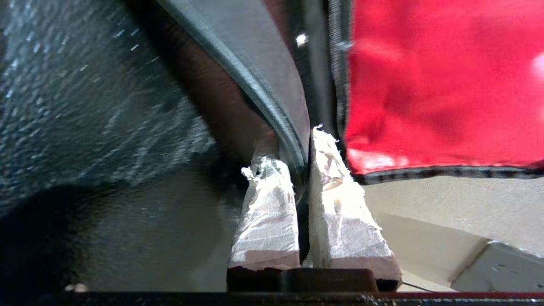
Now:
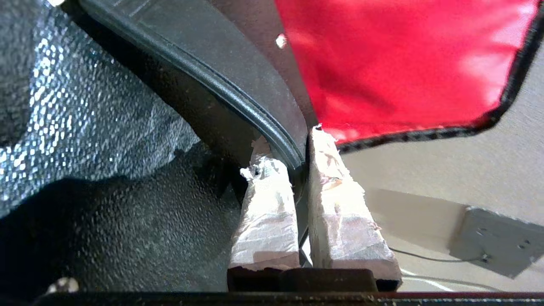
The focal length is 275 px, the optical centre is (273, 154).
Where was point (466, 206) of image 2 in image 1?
[487, 240]
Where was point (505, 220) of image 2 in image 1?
[524, 257]
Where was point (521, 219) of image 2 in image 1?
out of view
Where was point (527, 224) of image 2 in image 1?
out of view
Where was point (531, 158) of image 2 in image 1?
out of view
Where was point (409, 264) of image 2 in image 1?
hidden
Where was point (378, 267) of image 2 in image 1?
on the gripper
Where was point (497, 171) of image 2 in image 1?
out of view
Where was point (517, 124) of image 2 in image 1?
out of view
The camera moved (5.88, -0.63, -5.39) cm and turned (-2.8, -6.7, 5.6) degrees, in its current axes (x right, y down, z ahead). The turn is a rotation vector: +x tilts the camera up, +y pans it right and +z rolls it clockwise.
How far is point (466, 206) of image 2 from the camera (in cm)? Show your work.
Same point in image 1: (487, 240)
Lens distortion: small
Corrected for the turn = (487, 240) rotated by (2.8, 6.7, -5.6) degrees = (548, 209)
Disparity in x = 548 - 466 = 82 px
Pixels from centre = 548 - 273 = 275 px
Depth = (focal length · move right - pixels from centre · move ahead) / disparity = (275 · 5.88 - 275 · (-5.39)) / 82 = (1617 - (-1482.25)) / 82 = 3099.25 / 82 = 37.8 cm
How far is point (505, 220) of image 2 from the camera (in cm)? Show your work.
Same point in image 1: (524, 257)
Lens distortion: small
Corrected for the turn = (524, 257) rotated by (2.8, 6.7, -5.6) degrees = (595, 225)
Disparity in x = 595 - 505 = 90 px
Pixels from centre = 595 - 273 = 322 px
Depth = (focal length · move right - pixels from centre · move ahead) / disparity = (275 · 5.88 - 322 · (-5.39)) / 90 = (1617 - (-1735.58)) / 90 = 3352.58 / 90 = 37.3 cm
